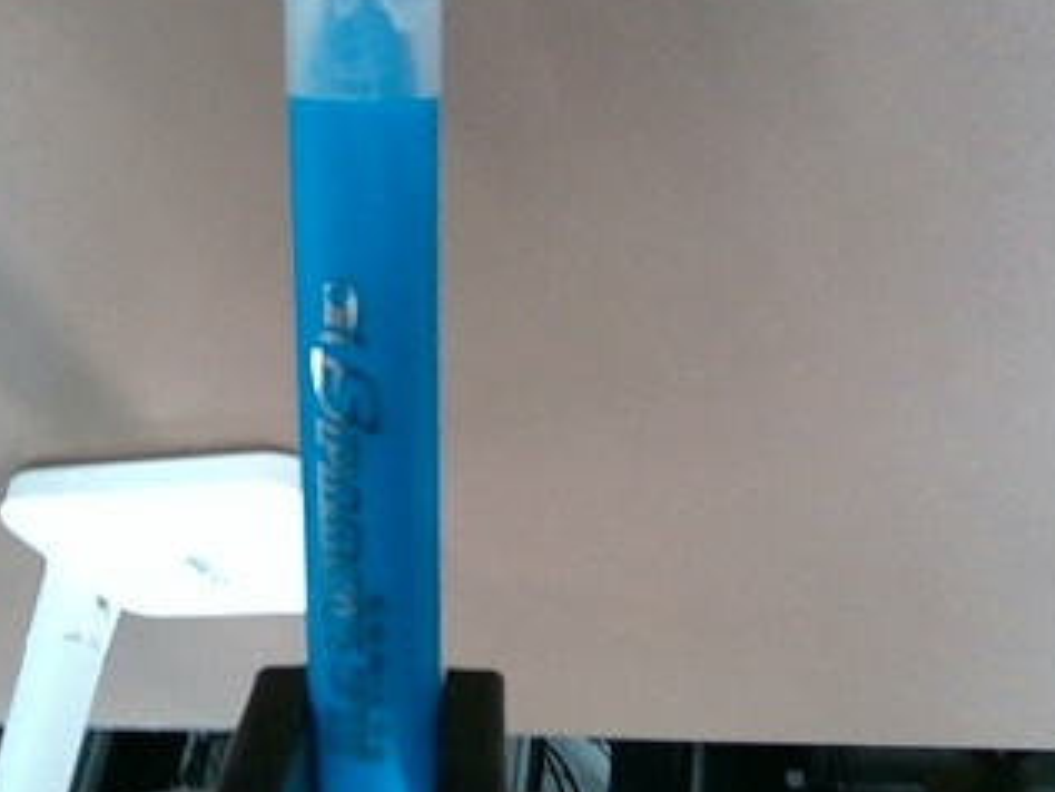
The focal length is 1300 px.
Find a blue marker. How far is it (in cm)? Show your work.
Location: (365, 375)
Edges: (295, 314), (439, 314)
Span in pixels = 439 - 295 = 144 px
Actual span ~ 1.4 cm
Depth = focal length * actual span / span in pixels = 1300 * 1.4 / 144 = 12.6 cm
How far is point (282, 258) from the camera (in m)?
0.408
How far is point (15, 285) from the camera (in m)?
0.443
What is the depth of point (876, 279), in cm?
37.4
